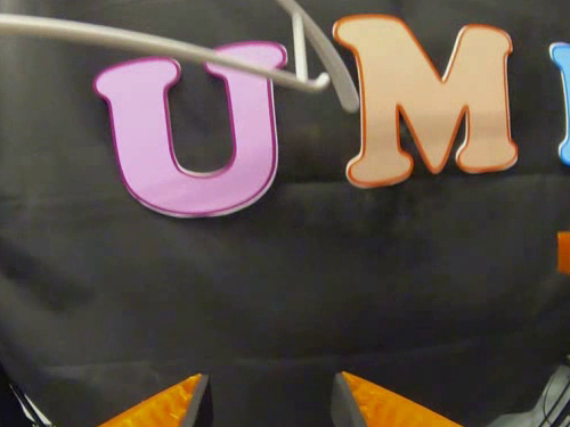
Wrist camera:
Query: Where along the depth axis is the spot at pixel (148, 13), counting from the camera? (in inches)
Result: 17.8in
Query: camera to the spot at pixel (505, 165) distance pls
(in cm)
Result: 49.2cm
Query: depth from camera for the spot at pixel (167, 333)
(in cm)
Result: 49.9cm
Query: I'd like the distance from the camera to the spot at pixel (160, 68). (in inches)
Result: 17.8in
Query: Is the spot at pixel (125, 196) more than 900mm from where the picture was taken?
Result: No
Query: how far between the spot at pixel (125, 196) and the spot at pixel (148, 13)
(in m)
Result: 0.325m
